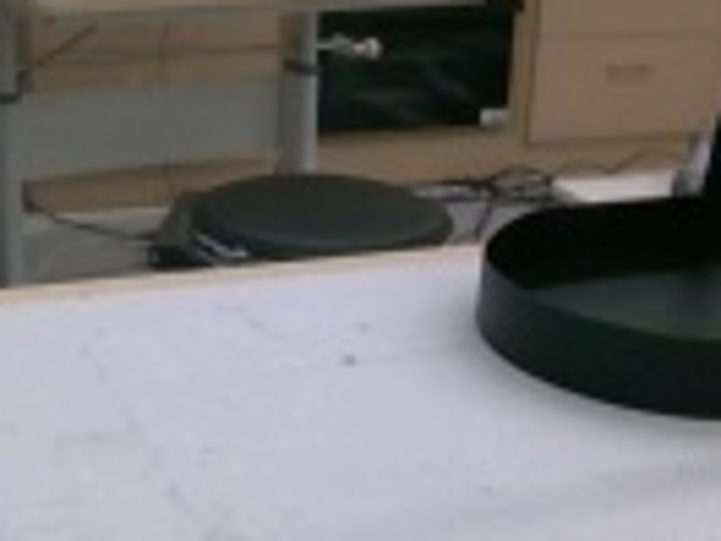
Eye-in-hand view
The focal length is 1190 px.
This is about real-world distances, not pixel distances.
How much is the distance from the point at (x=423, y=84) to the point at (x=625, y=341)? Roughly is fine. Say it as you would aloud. Nine feet.
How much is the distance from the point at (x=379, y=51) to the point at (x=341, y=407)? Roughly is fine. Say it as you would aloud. Eight feet.
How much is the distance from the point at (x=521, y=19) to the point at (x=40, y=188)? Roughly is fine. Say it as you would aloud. Four feet.
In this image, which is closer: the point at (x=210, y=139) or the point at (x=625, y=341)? The point at (x=625, y=341).
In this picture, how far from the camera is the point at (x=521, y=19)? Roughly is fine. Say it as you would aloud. Ten feet.
